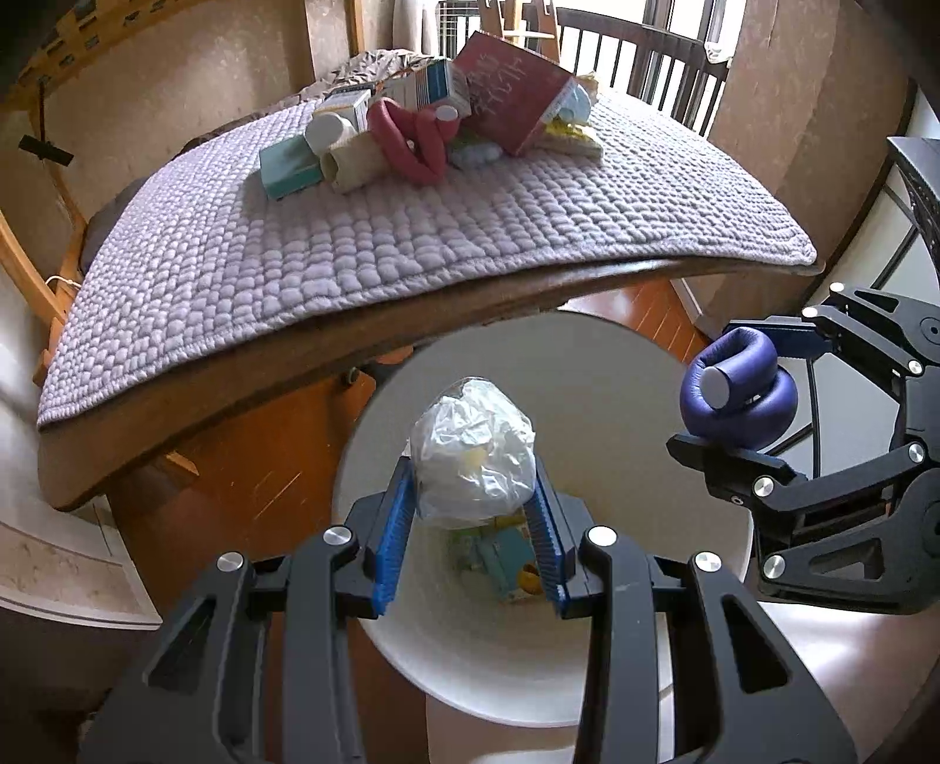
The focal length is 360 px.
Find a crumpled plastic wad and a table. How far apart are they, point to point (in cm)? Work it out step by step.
Crumpled plastic wad: at (473, 449), depth ~ 10.2 cm
Table: at (247, 388), depth ~ 13.3 cm
Offset in the image plane ~ 9.5 cm
Depth offset = 13.3 - 10.2 = 3.1 cm
Total distance = sqrt(offset in the image plane**2 + depth offset**2) = sqrt(9.5**2 + 3.1**2) = 10.0 cm
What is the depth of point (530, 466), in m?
0.10
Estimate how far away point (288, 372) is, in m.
0.14
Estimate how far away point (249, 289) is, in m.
0.16
